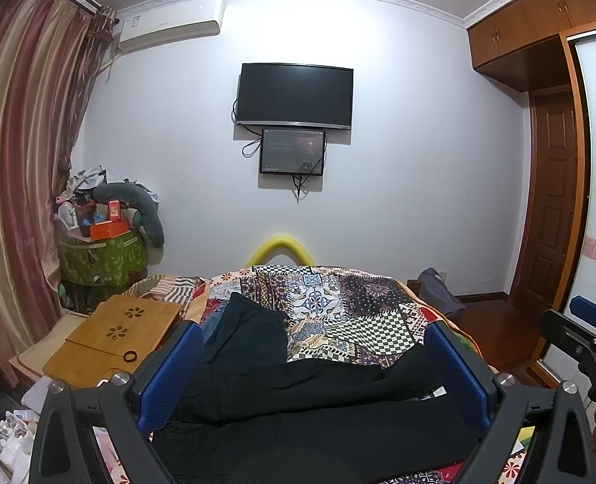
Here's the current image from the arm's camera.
- Which of the patchwork cover seen at (347, 315) and the green cluttered bin seen at (102, 259) is the camera farther from?
1) the green cluttered bin
2) the patchwork cover
- 1
- Is the bamboo lap table seen at (115, 336) out past 0.4 m from the camera?
1) Yes
2) No
- 1
- I want the one farther from the camera, point (386, 310) or point (149, 156).
1) point (149, 156)
2) point (386, 310)
- 1
- What depth does the camera see the darker garment seen at (248, 332) at?
1) 0.70 m
2) 1.03 m
- 1
- Can you tell how far point (203, 267) is from the camera?
1) 1.81 m
2) 4.98 m
3) 3.00 m
4) 8.27 m
- 1
- Let me know whether point (458, 395) is farther from the camera than 0.049 m.
1) No
2) Yes
- 2
- How far away from the viewer does point (149, 214) sit?
1) 0.59 m
2) 0.96 m
3) 0.36 m
4) 1.56 m
- 4
